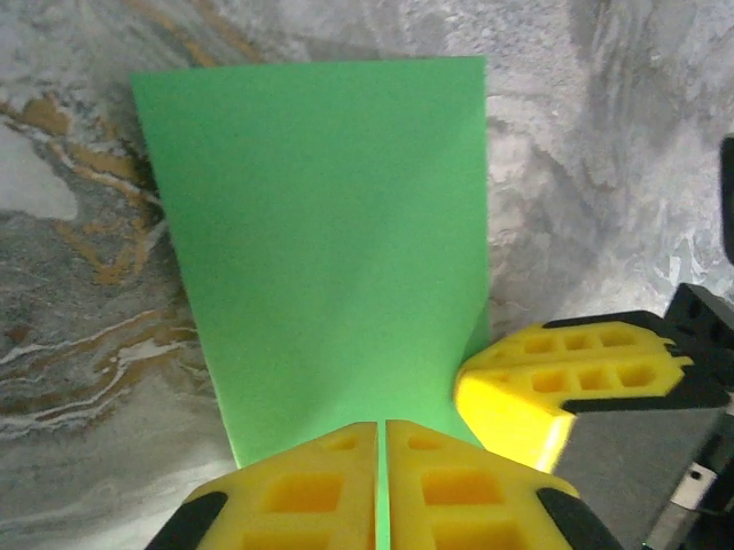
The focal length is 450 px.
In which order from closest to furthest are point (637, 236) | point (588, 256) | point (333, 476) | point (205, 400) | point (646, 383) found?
point (333, 476), point (205, 400), point (646, 383), point (588, 256), point (637, 236)

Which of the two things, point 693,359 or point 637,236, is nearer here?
point 693,359

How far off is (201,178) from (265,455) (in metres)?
0.065

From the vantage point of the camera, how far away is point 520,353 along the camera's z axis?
0.149m

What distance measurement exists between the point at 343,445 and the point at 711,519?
120mm

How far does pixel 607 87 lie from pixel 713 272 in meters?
0.310

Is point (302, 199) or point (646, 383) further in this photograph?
point (646, 383)

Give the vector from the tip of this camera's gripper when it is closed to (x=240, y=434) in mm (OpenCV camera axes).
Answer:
(-31, 0, 6)

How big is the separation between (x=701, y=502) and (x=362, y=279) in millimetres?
116

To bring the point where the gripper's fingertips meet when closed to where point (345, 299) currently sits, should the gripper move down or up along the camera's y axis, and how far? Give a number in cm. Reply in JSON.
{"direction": "up", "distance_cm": 2.9}

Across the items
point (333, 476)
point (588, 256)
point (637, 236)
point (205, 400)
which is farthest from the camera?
point (637, 236)

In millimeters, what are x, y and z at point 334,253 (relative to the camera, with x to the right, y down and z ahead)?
(-9, -5, 104)

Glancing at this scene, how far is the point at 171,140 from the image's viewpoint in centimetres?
7.5

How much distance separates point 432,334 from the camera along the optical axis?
138 mm

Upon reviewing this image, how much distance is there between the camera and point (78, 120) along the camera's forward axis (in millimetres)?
68

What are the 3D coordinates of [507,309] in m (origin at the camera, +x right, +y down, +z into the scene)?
(0.050, 0.013, 0.167)

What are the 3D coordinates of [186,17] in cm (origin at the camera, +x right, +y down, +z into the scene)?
(-3.1, -4.3, 7.4)

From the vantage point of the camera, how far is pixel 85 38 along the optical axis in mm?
66

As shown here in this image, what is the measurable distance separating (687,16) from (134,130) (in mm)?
271

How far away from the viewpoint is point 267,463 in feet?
0.237

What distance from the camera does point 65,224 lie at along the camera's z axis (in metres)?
0.069

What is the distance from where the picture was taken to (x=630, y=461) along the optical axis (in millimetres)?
120

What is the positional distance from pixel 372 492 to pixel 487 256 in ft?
0.327

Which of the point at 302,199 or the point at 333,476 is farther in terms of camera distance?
the point at 302,199

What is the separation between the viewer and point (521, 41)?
0.137 metres

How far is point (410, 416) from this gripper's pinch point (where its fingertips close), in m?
0.048

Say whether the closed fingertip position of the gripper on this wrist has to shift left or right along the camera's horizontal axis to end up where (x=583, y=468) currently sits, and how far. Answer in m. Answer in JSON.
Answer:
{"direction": "right", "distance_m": 0.057}
